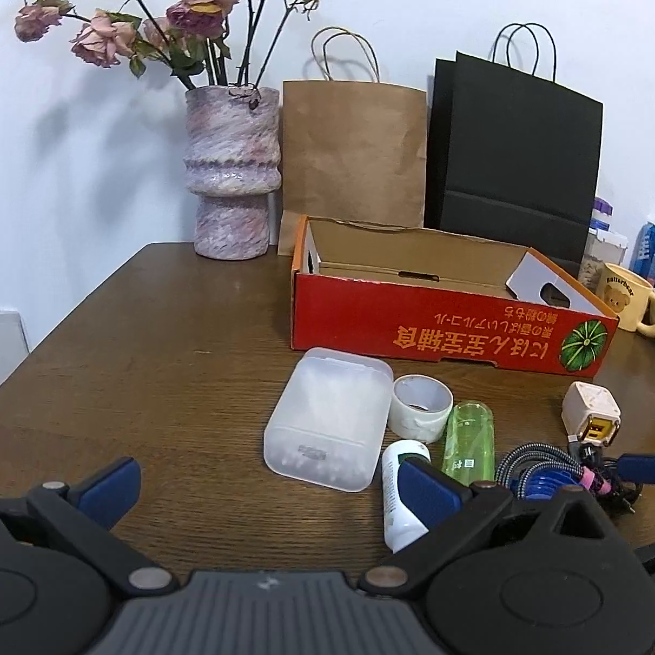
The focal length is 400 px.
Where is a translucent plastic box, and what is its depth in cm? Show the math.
Pixel: (327, 423)
Edges: (277, 404), (384, 431)
Span in pixels = sqrt((384 - 277)^2 + (431 - 404)^2) = 110 px
True span ≈ 6.2 cm
Depth = focal length * true span / span in pixels = 400 * 6.2 / 110 = 22.5 cm
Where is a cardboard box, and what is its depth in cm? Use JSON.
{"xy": [414, 293], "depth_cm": 30.1}
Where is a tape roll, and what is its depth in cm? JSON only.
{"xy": [423, 414], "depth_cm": 24.2}
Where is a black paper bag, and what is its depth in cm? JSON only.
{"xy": [514, 140], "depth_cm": 40.9}
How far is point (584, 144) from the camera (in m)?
0.380
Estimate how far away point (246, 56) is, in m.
0.381
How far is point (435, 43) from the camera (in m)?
0.431
